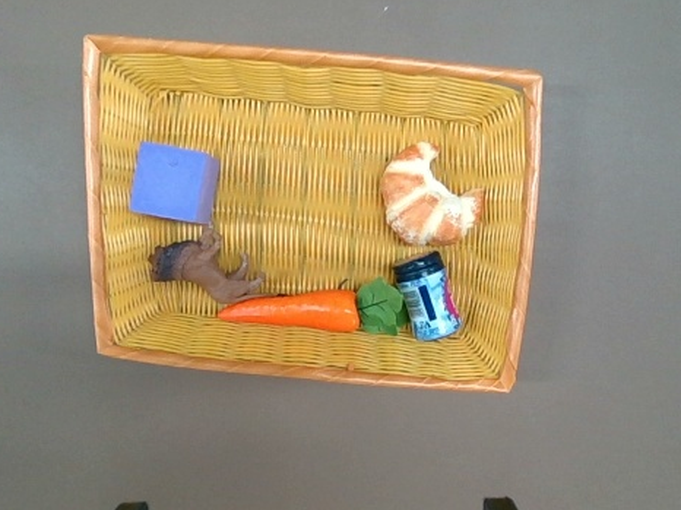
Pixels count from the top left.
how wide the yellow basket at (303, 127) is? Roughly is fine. 15 in
